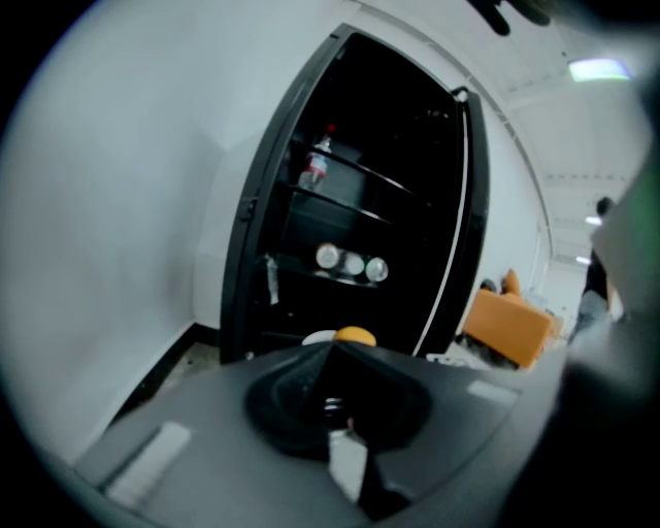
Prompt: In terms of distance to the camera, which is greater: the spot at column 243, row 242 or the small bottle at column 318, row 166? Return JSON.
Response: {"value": "small bottle at column 318, row 166"}

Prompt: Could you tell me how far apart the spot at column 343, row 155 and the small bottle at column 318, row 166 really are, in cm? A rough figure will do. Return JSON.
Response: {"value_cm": 17}

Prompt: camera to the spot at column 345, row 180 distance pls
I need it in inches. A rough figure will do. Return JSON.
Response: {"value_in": 19}

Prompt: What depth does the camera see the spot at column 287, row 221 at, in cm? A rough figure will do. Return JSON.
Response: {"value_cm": 44}

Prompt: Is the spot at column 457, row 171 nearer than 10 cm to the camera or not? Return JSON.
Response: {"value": false}

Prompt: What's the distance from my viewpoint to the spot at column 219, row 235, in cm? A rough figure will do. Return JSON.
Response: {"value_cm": 47}

